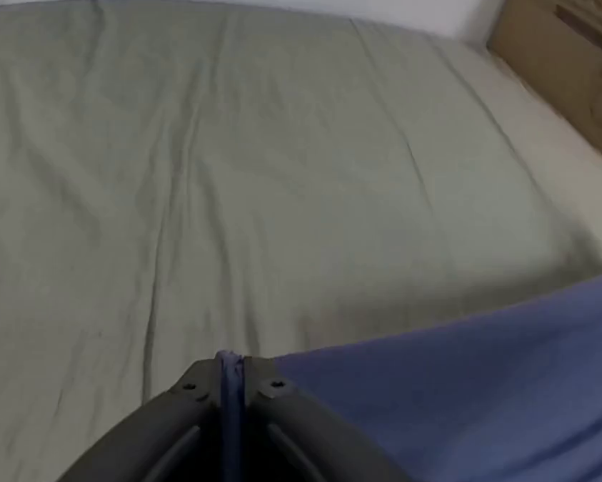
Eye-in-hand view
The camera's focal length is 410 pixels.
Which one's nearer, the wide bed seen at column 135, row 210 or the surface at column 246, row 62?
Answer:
The wide bed seen at column 135, row 210
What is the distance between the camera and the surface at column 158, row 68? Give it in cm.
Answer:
Approx. 51 cm
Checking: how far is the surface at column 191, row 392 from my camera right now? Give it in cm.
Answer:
Approx. 9 cm
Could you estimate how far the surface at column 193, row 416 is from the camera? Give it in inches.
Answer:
Approx. 3 in
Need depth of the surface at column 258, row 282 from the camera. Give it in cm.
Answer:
Approx. 32 cm
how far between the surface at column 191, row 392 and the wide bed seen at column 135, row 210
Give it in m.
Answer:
Approx. 0.28 m
